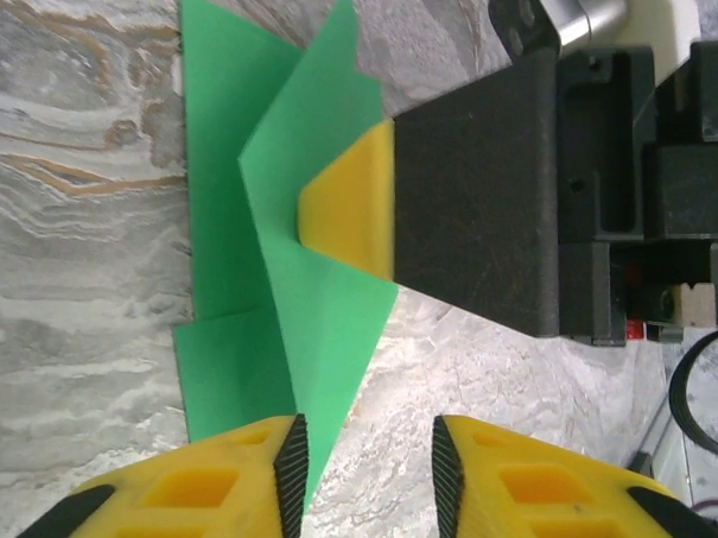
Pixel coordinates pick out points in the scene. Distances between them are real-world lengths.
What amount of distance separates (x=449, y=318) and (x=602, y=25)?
0.14 metres

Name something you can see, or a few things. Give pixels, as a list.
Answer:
- paper [245,217]

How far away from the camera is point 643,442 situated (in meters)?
0.47

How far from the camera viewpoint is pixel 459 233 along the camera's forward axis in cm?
9.6

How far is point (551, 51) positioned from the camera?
0.311 ft

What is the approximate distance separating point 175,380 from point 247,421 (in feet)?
0.09

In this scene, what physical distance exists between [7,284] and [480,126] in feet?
0.35

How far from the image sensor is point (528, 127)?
0.307 ft

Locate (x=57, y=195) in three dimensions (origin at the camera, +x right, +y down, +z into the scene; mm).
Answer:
(-72, -18, 111)

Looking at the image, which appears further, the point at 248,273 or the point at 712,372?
the point at 712,372

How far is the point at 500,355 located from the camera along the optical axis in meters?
0.26

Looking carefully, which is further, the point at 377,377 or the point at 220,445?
the point at 377,377

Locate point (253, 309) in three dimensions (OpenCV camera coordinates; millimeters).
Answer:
(-33, 13, 148)

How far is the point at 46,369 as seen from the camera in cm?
10.6

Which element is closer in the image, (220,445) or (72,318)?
(220,445)

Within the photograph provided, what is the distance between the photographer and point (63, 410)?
108mm

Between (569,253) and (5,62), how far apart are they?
0.13 metres

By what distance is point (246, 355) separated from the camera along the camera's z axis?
0.474 ft
